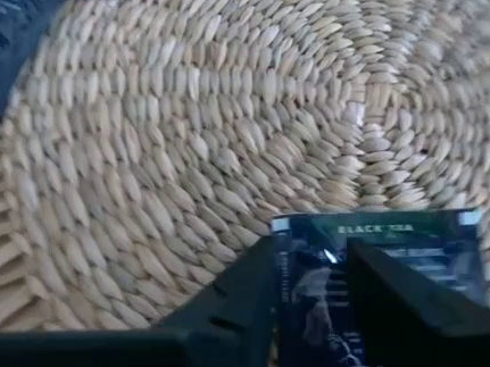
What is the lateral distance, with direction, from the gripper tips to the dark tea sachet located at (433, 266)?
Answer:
right: 2.9 centimetres
